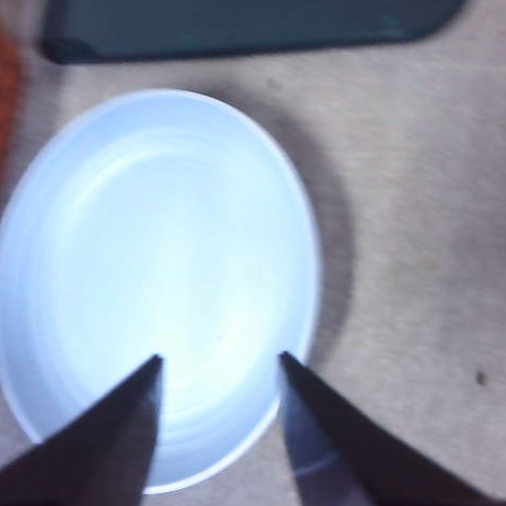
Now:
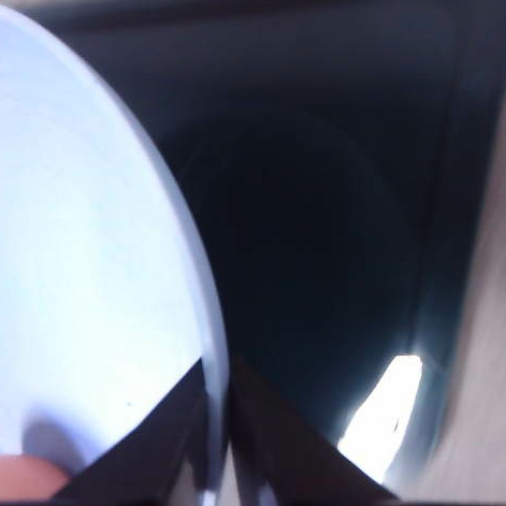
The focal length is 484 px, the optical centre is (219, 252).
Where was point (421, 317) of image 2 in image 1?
out of view
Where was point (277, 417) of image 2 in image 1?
on the gripper
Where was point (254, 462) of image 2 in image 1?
on the gripper
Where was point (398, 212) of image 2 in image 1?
out of view
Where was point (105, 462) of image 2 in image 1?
on the gripper
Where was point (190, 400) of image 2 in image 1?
on the gripper
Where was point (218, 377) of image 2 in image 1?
on the gripper
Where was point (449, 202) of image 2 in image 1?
out of view
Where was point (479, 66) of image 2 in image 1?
out of view
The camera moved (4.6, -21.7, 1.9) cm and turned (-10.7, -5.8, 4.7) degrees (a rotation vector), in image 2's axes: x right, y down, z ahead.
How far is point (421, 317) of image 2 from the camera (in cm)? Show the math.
Same point in image 1: out of view, so can't triangulate
Depth ~ 14.5 cm
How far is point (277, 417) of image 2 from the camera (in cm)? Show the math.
Same point in image 1: it moves with the camera, so can't triangulate
Depth ~ 8.9 cm
